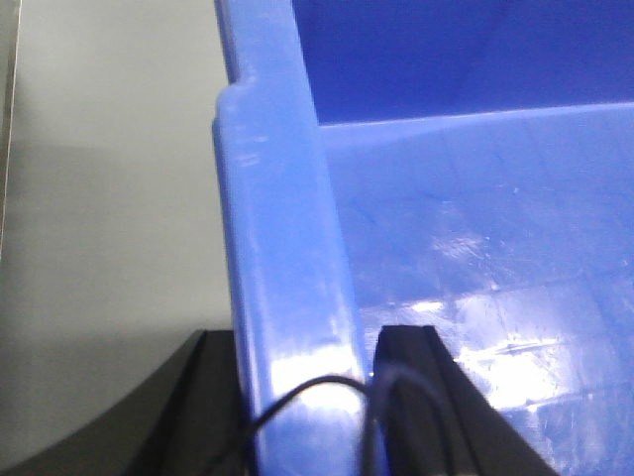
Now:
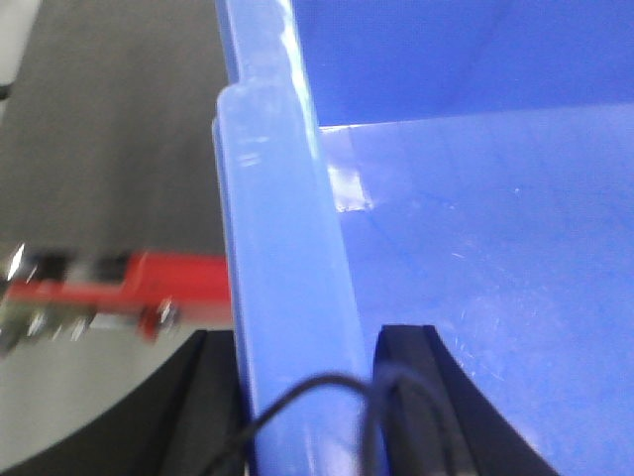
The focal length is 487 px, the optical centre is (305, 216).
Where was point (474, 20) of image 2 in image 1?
[474, 19]
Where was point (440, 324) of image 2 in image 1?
[439, 323]
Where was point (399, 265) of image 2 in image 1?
[399, 264]
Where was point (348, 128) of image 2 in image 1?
[347, 127]
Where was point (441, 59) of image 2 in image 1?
[441, 58]
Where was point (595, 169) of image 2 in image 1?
[595, 167]
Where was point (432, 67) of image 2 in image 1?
[432, 66]
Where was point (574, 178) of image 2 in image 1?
[573, 176]
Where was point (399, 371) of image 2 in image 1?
on the gripper
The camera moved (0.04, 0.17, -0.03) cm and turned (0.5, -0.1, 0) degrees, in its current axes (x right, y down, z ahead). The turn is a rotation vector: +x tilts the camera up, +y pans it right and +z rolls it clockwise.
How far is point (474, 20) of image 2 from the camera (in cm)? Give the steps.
In image 1: (474, 19)
Lens distortion: small
Corrected for the turn = (474, 19) rotated by (-0.5, 0.1, 0) degrees = (474, 24)
Disparity in y = 24 - 20 = 4 px, too small to triangulate
Depth ≈ 25.1 cm
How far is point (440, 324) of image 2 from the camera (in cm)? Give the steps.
In image 1: (439, 323)
Lens distortion: small
Corrected for the turn = (439, 323) rotated by (-0.5, 0.1, 0) degrees = (440, 328)
Disparity in y = 328 - 324 = 4 px, too small to triangulate
Depth ≈ 27.5 cm
